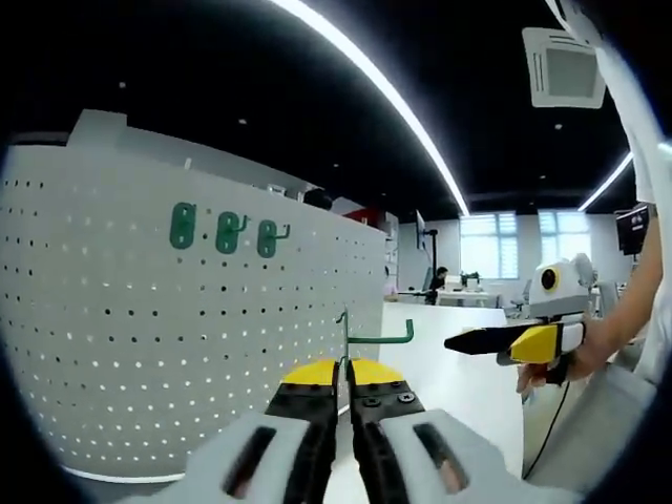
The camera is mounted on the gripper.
the surface at (465, 166) distance to camera: 3134 millimetres
Euclidean the surface at (350, 270)–the surface at (328, 260): 58 millimetres
straight-line distance the surface at (200, 337) to the surface at (431, 164): 3751 millimetres
distance from the surface at (456, 261) to the surface at (465, 166): 2682 millimetres
